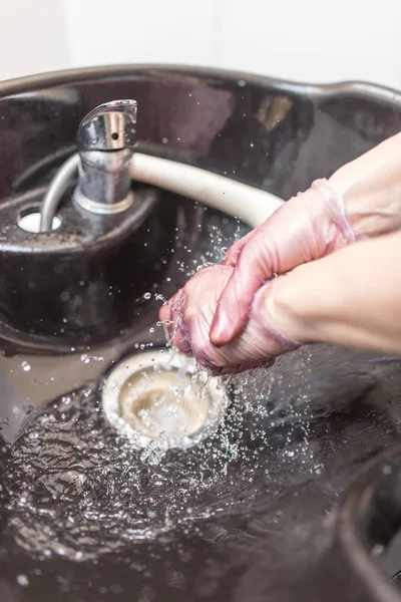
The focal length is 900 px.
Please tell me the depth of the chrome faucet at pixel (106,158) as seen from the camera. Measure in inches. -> 31.1
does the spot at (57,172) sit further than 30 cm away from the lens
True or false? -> True
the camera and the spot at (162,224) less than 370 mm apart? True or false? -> False
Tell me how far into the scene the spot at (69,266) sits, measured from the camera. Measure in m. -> 0.798
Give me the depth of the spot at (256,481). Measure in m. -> 0.711
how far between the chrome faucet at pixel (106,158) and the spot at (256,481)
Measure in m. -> 0.305
